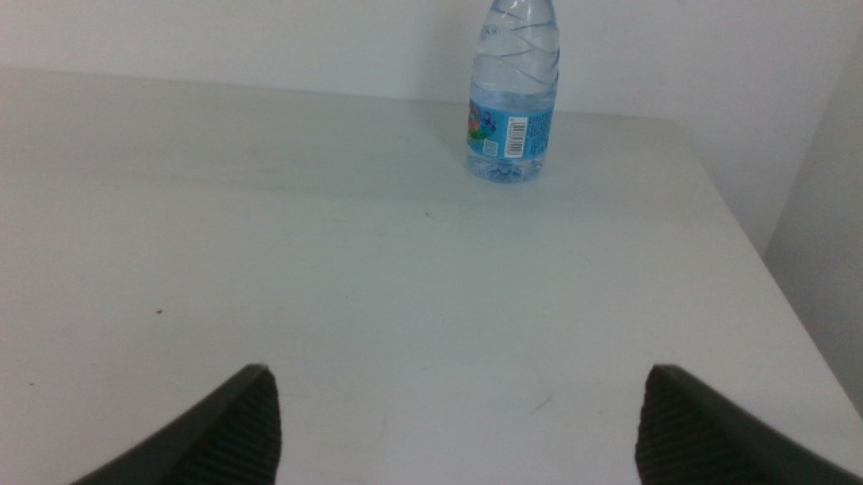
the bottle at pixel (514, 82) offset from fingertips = Right by 5.3 cm, up by 3.0 cm, forward by 35.6 cm
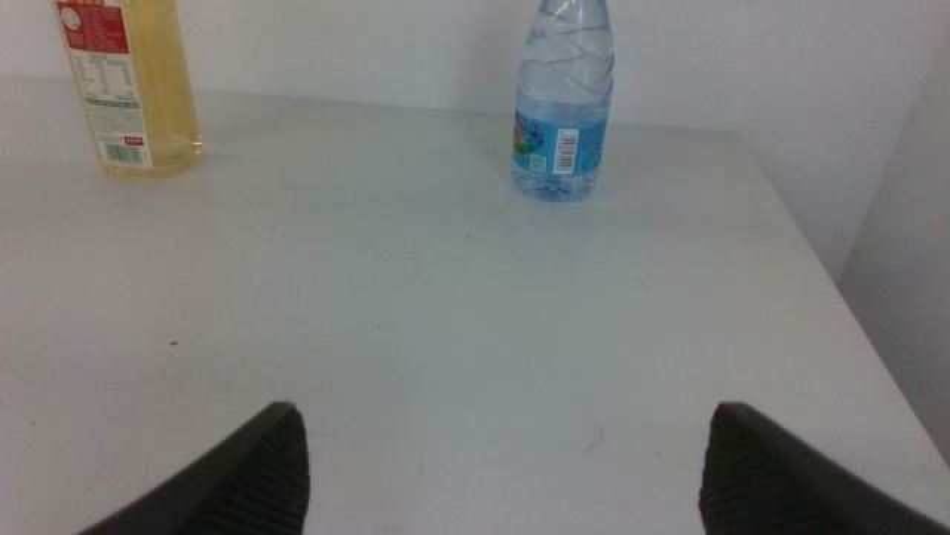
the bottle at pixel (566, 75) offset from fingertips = Right by 5.2 cm, up by 4.1 cm, forward by 35.5 cm
